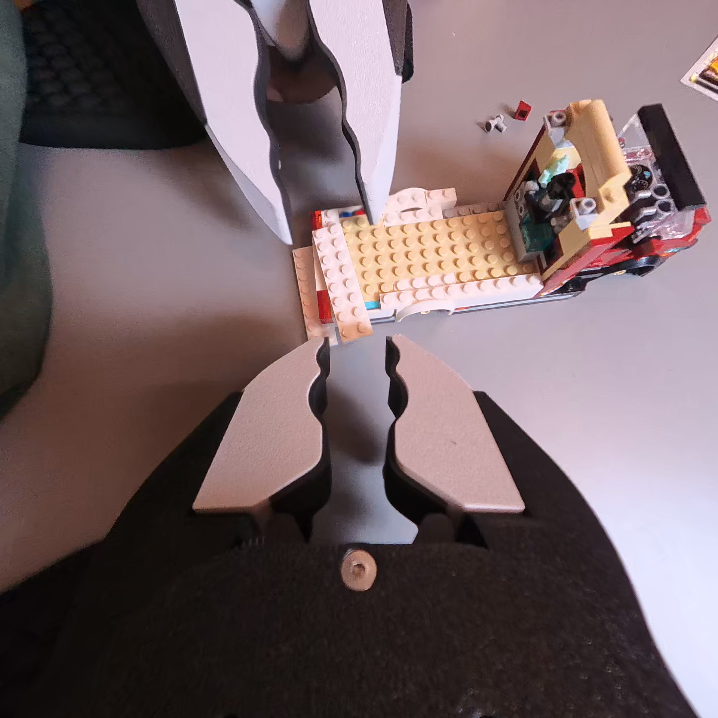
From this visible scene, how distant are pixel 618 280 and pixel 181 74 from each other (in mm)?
230

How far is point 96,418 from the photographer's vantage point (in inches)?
6.80

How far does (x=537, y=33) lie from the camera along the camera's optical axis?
21.1 centimetres

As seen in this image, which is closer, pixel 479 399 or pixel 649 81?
pixel 479 399

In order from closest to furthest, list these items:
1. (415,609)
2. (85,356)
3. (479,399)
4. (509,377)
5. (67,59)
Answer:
(415,609) < (479,399) < (509,377) < (85,356) < (67,59)

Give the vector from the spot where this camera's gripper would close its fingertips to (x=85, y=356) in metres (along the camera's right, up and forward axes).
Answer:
(-0.165, -0.007, 0.038)

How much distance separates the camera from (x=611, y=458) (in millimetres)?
149

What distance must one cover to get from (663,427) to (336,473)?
6.52 inches

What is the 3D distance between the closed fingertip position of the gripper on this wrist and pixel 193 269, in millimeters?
124

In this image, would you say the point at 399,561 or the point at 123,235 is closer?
the point at 399,561

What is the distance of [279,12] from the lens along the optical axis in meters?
0.130

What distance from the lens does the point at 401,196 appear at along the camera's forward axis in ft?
0.548

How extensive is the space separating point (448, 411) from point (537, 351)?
0.347 ft

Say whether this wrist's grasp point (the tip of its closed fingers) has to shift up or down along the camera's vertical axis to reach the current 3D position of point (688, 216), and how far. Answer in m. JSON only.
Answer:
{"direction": "up", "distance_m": 0.050}

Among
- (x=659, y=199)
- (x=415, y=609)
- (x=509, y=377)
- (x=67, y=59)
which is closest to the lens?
(x=415, y=609)

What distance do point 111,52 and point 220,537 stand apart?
1.062ft

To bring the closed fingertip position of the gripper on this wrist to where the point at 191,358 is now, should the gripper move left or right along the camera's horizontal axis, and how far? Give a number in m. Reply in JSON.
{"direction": "left", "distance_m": 0.098}

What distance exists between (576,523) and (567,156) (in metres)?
0.140

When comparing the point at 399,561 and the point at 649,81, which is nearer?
the point at 399,561

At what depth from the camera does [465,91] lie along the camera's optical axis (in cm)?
20.5

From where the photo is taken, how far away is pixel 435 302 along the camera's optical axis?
149 millimetres

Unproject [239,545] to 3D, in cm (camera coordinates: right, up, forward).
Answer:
(-2.3, -3.6, 5.8)

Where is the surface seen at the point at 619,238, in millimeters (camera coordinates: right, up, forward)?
(99, 46, 114)

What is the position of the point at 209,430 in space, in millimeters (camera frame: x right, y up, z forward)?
(-40, -19, 81)

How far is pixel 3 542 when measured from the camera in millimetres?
161

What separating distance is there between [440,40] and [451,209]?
15.2cm

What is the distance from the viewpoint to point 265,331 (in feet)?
0.582
